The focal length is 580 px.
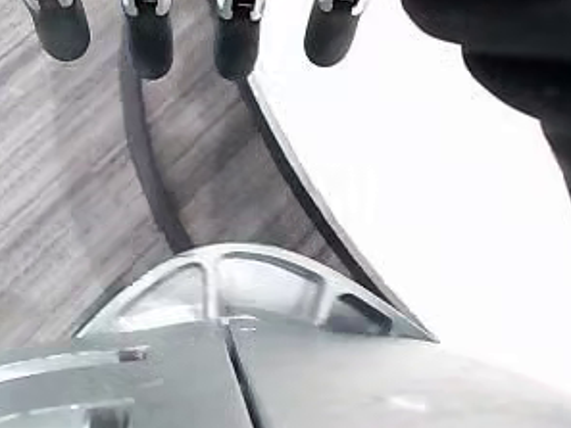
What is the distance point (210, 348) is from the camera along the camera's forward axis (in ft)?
0.452

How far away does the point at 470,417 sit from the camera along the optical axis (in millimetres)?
75

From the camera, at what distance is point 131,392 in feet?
0.495

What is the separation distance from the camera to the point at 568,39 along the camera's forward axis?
57mm

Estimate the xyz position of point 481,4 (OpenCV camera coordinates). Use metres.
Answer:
(0.020, -0.021, 0.062)

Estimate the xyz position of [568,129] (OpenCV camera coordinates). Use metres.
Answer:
(0.029, -0.009, 0.064)

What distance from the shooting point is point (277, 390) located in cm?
7.5

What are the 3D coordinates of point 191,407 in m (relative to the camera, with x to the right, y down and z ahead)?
(-0.012, 0.024, 0.072)

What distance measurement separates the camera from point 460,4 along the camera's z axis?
2.52 inches

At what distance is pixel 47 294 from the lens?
500 millimetres

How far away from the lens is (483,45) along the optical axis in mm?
64

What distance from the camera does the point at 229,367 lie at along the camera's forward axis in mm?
87
